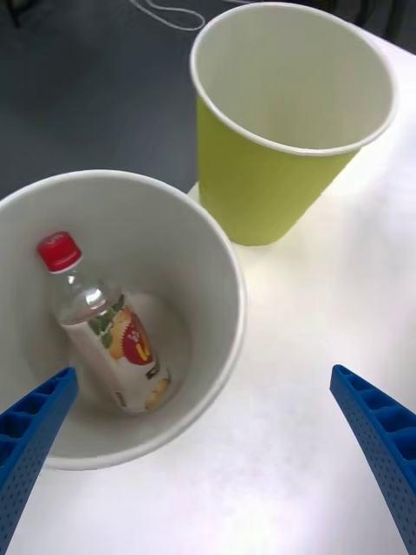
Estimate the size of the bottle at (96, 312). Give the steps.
Real span ≈ 20.7 cm
Opposite edges: (43, 239), (160, 402)
Span in the image = sqrt((160 - 43)^2 + (402 - 239)^2) = 201 px
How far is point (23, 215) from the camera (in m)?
0.270
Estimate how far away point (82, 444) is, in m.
0.238
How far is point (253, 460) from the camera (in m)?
0.411
